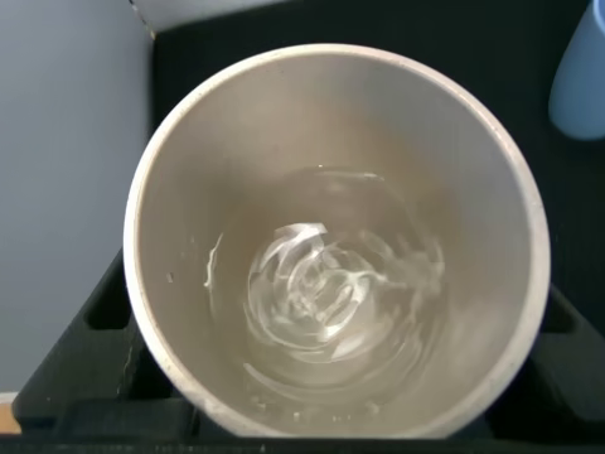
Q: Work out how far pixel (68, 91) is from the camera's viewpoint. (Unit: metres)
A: 0.308 m from the camera.
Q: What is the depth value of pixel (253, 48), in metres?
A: It's roughly 0.426 m from the lens.
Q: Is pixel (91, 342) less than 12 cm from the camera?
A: Yes.
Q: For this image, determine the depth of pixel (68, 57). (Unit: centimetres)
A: Roughly 31.5 cm from the viewpoint.
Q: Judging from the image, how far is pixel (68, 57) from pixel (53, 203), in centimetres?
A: Straight line: 13.0 cm.
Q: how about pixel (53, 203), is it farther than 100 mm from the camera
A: Yes.
